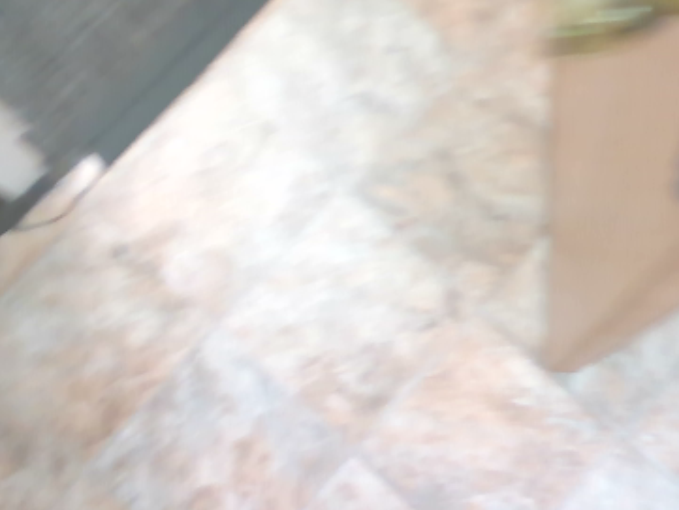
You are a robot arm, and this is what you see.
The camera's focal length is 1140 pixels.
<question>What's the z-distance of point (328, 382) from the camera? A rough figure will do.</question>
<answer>1.3m</answer>
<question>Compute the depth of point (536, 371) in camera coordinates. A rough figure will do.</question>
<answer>1.3m</answer>
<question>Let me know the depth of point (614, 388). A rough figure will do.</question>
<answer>1.2m</answer>
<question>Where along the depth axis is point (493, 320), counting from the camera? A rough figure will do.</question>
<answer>1.3m</answer>
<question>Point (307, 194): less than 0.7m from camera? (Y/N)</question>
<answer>N</answer>
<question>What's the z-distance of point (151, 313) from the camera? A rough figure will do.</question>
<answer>1.3m</answer>
